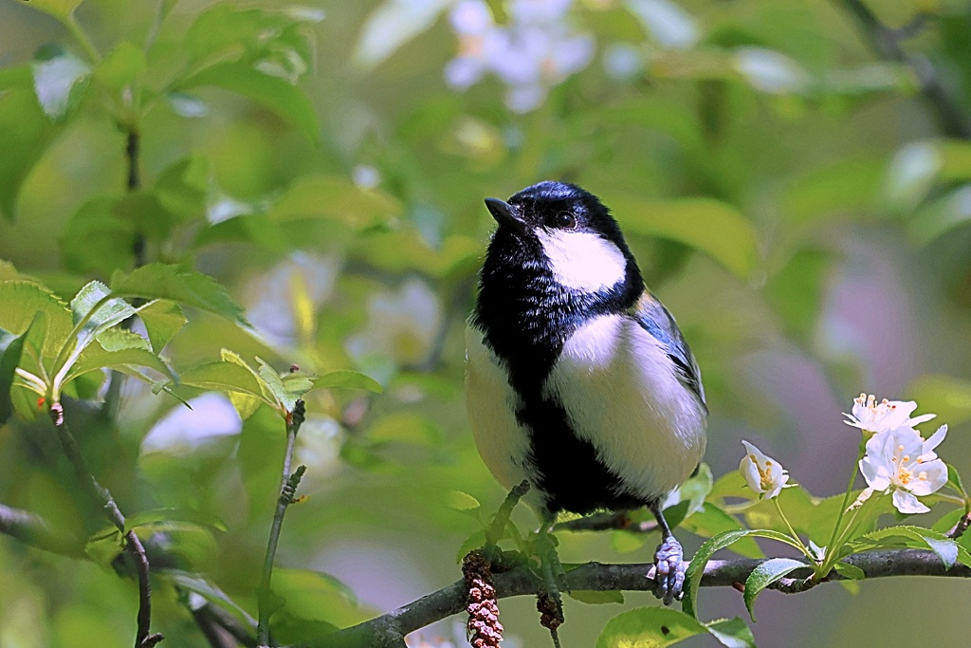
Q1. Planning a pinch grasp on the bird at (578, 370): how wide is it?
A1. 5.3 cm.

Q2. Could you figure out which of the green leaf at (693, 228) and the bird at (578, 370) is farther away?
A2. The green leaf.

